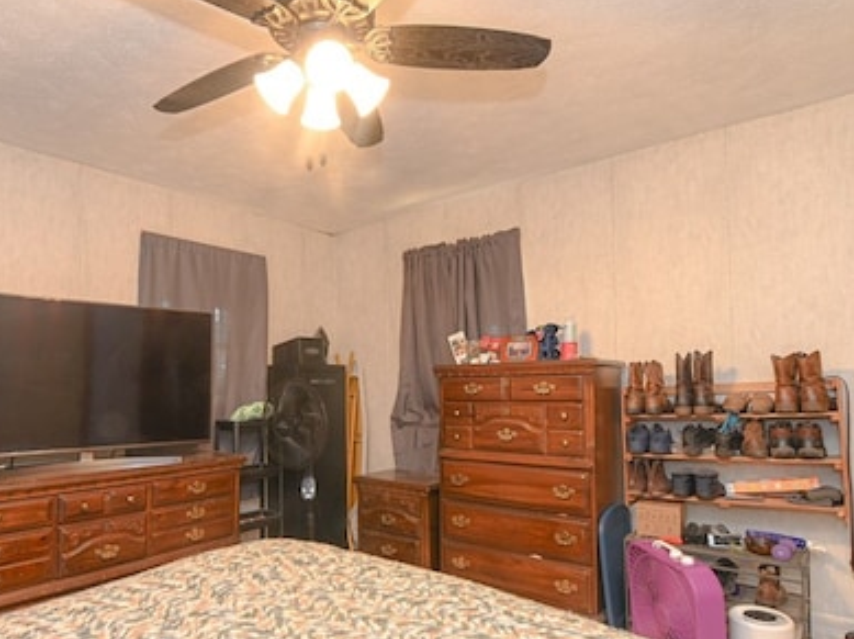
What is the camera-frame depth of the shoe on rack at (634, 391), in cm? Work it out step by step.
Edges: (634, 361), (634, 415)
Actual span across the view ≈ 28.0 cm
Span in pixels = 415 − 361 = 54 px
Focal length ≈ 570 px
Depth = focal length × actual span / span in pixels = 570 × 28.0 / 54 = 295.6 cm
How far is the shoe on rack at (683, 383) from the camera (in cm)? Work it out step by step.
Edges: (684, 352), (684, 415)
Actual span across the view ≈ 31.0 cm
Span in pixels = 415 − 352 = 63 px
Depth = focal length × actual span / span in pixels = 570 × 31.0 / 63 = 280.5 cm
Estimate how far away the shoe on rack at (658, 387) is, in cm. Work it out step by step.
Edges: (651, 360), (659, 415)
Actual span across the view ≈ 28.0 cm
Span in pixels = √((659 − 651)² + (415 − 360)²) = 56 px
Depth = focal length × actual span / span in pixels = 570 × 28.0 / 56 = 285.0 cm
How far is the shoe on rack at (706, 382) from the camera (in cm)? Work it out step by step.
Edges: (703, 351), (706, 414)
Actual span across the view ≈ 30.7 cm
Span in pixels = √((706 − 703)² + (414 − 351)²) = 63 px
Depth = focal length × actual span / span in pixels = 570 × 30.7 / 63 = 277.8 cm
